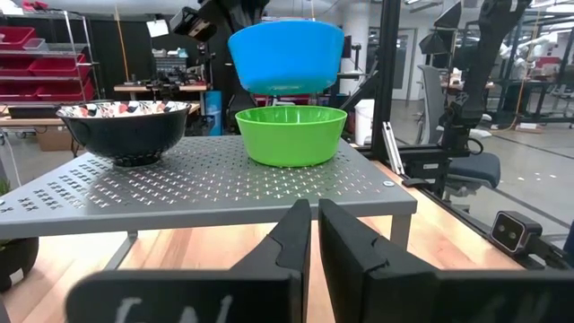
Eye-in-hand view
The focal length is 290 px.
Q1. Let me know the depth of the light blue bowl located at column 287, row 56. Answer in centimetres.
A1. Estimated at 24.5 centimetres.

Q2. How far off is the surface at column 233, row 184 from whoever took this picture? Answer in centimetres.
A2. It's about 24.8 centimetres away.

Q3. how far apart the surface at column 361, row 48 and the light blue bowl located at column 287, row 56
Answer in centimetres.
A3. approx 380.3 centimetres

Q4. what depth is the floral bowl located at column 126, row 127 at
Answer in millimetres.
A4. Looks like 245 millimetres.

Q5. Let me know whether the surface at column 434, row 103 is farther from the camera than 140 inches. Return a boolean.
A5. False

